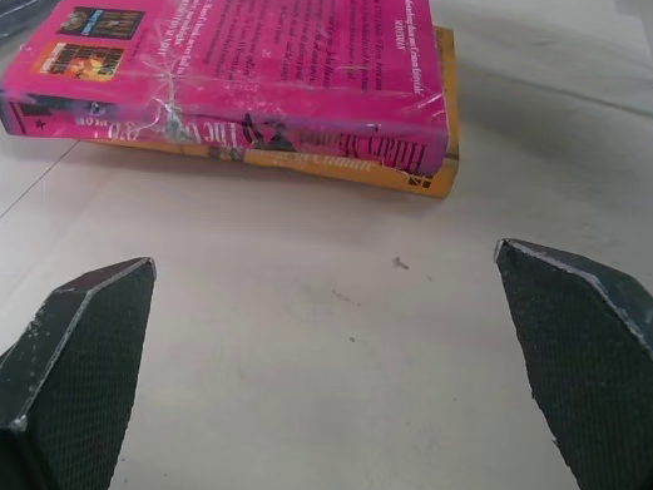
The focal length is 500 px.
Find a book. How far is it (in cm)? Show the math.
Pixel: (221, 59)
Endpoints: (31, 40), (440, 81)
Span in the image = sqrt((440 - 31)**2 + (81 - 40)**2) = 411 px
Real span ~ 21.1 cm
Depth = focal length * real span / span in the image = 500 * 21.1 / 411 = 25.7 cm
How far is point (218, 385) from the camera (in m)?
0.187
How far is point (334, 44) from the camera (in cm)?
26.3
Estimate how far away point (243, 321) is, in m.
0.206
